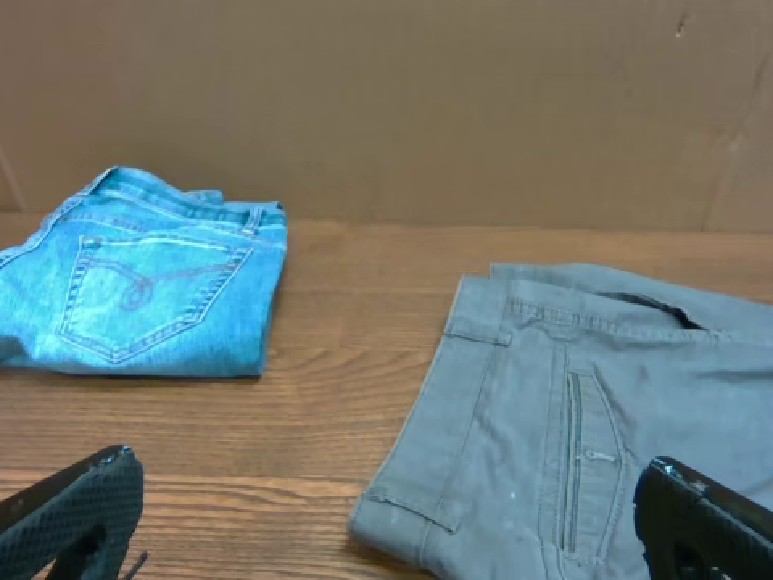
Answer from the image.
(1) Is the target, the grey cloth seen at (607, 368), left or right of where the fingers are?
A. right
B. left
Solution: A
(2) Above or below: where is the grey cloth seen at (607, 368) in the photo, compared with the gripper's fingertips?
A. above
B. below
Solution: A
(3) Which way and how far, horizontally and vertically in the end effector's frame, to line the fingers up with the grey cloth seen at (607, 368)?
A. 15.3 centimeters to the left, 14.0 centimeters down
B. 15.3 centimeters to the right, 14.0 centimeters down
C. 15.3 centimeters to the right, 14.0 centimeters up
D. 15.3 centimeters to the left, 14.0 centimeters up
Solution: B
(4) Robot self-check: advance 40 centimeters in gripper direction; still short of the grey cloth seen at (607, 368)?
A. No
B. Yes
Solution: A
